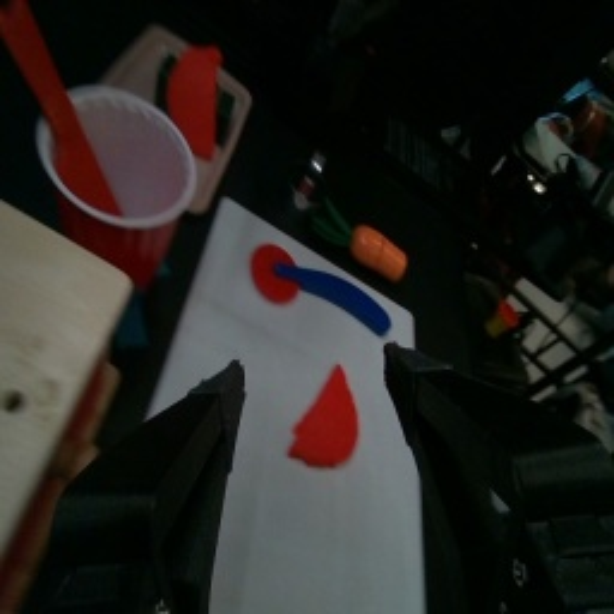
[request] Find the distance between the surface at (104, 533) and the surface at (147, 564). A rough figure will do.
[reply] 0.01 meters
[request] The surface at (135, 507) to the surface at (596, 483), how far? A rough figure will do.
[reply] 0.09 meters
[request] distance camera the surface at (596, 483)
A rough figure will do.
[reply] 0.07 meters
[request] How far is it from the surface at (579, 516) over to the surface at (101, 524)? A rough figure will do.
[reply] 0.09 meters
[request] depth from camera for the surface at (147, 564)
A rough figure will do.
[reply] 0.07 meters
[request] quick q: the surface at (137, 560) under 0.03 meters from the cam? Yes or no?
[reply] no
